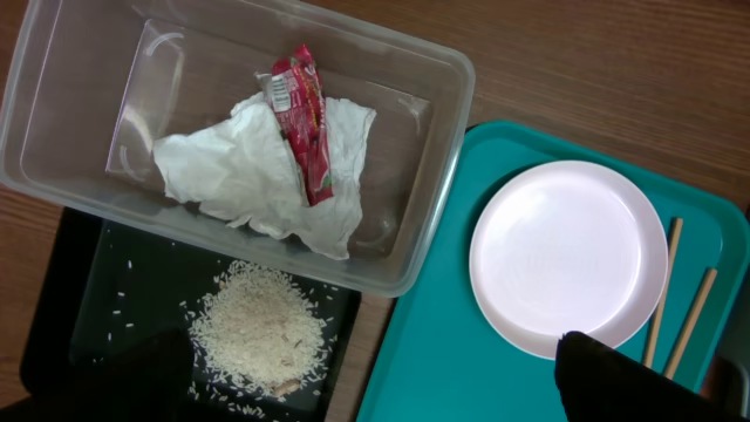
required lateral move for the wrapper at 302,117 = left
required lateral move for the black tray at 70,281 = left
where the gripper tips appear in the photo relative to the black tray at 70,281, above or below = below
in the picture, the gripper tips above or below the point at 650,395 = above
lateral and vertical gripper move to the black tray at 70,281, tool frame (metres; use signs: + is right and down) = (-0.288, 0.143)
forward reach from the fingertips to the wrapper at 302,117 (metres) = 0.275
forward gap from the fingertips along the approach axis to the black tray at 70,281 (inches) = 8.6
